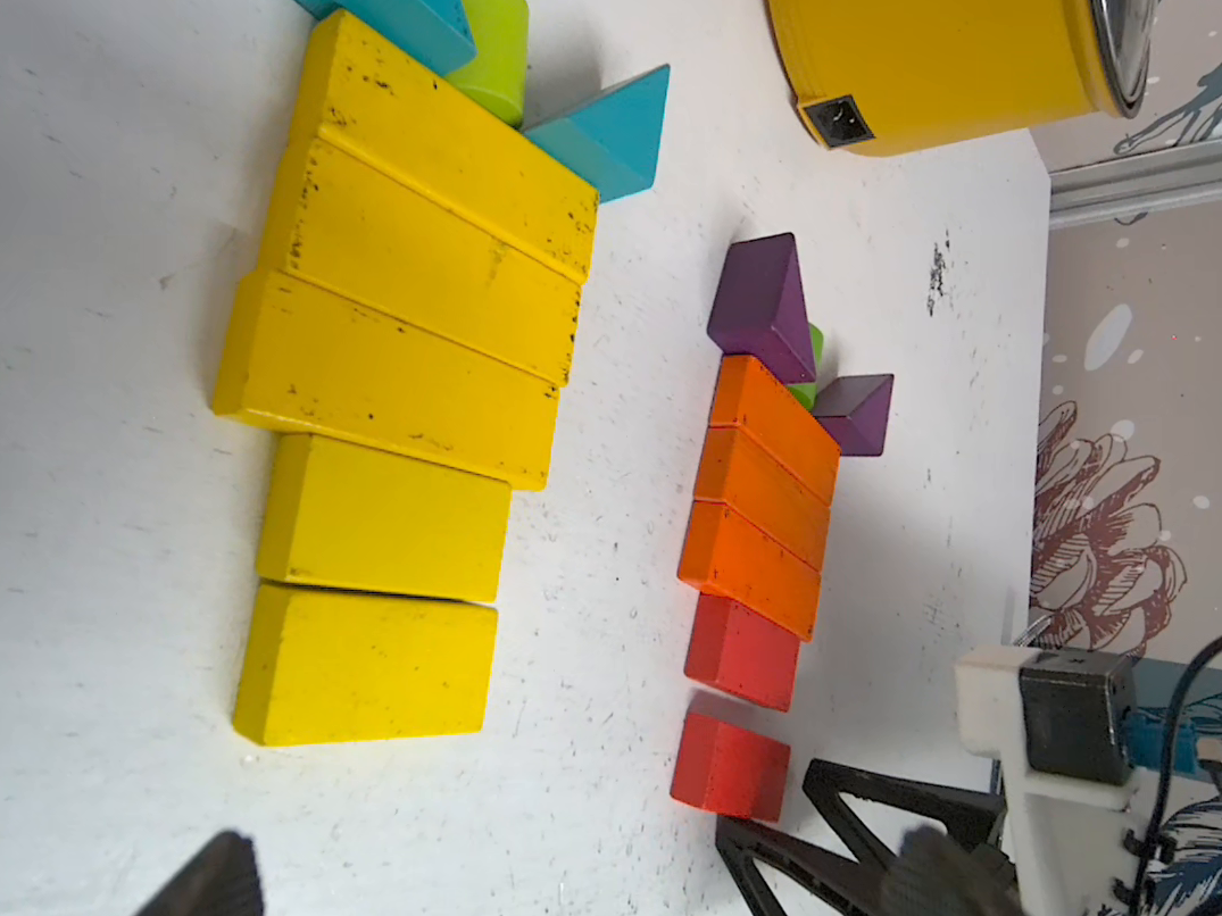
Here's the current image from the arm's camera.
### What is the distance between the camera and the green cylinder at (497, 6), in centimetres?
20.4cm

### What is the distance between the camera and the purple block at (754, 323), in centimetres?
29.2cm

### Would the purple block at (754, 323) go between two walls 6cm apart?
yes

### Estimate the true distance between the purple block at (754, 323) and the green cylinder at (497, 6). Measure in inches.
5.6in

